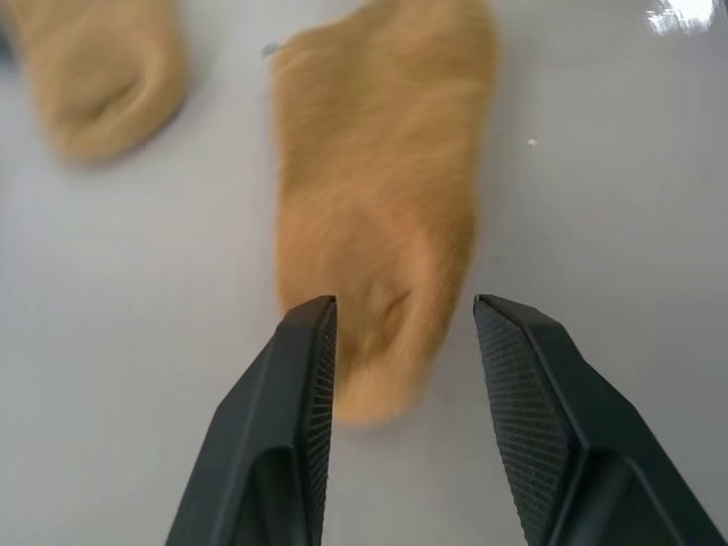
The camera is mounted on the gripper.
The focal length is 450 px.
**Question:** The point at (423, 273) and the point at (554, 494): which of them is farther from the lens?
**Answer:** the point at (423, 273)

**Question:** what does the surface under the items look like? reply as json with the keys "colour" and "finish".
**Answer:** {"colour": "light grey", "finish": "smooth and slightly shiny"}

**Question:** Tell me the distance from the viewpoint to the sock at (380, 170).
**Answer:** 13.5 cm

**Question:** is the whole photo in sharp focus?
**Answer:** no, the gripper jaws look fairly sharp but the things beyond them are blurry.

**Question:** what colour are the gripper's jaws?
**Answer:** dark grey or black

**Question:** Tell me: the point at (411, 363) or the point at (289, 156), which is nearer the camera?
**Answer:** the point at (411, 363)

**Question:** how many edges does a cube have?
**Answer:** 12 edges

